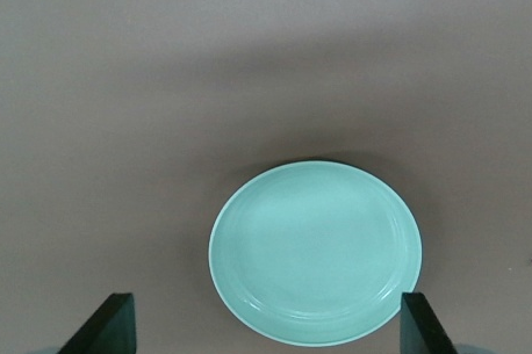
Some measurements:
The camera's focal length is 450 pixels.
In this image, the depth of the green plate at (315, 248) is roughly 43.7 cm.
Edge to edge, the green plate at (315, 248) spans 19.5 cm.
